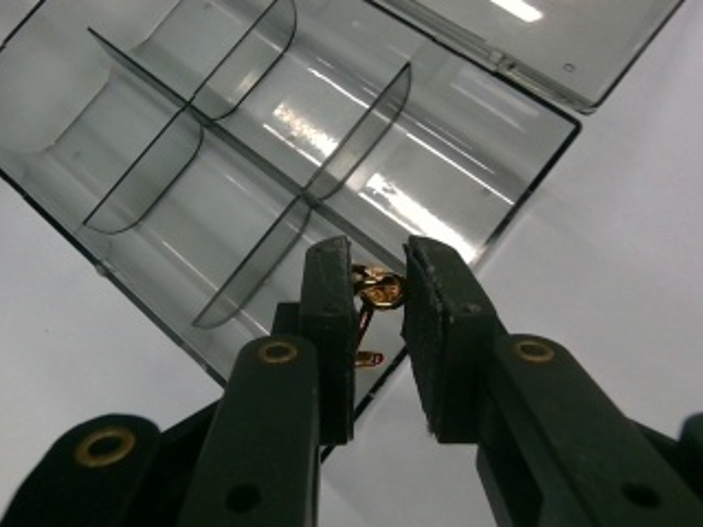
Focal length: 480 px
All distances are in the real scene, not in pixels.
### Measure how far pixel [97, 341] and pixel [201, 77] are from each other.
From pixel [97, 341] to pixel [201, 77] it is 11.9 cm.

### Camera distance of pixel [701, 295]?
Pixel [701, 295] has a depth from the camera of 16.2 cm.

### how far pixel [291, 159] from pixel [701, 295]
Pixel [291, 159] and pixel [701, 295] sit about 15.6 cm from each other.

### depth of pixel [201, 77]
Pixel [201, 77] lies at roughly 20.7 cm from the camera.

